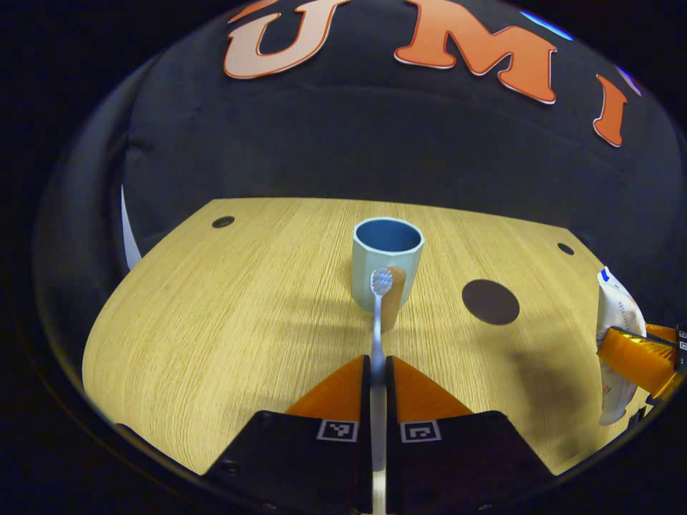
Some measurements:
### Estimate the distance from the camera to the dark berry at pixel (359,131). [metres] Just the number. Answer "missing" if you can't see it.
missing

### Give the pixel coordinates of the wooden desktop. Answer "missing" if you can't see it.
(221,307)

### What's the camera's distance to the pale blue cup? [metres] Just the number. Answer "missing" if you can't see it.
0.218

